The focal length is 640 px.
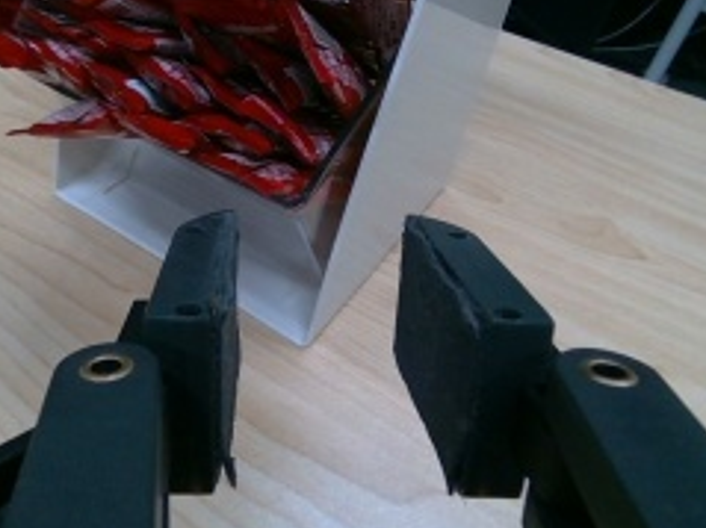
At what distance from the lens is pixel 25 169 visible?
11.09 inches

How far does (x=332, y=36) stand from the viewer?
17.5cm

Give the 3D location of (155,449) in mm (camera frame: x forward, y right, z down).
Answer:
(58, -19, 17)

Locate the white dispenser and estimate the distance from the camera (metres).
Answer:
(426,84), 0.212 metres

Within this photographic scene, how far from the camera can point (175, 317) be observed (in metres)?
0.074

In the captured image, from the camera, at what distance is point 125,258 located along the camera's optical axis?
0.256m

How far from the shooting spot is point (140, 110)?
171 millimetres

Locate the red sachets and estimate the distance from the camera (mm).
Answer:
(158, 57), 177 mm

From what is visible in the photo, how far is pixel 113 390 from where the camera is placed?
0.215ft

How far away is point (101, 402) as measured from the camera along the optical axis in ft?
0.209

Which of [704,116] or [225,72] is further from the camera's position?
[704,116]

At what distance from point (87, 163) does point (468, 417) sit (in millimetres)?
242

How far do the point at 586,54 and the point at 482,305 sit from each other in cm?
166.4

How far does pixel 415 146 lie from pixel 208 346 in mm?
174

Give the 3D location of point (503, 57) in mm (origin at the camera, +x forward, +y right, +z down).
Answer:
(427, 95, -134)

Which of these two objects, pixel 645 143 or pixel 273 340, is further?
pixel 645 143

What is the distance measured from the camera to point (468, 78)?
0.845ft

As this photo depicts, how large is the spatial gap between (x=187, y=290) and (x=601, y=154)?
0.328 meters

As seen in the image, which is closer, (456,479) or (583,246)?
(456,479)
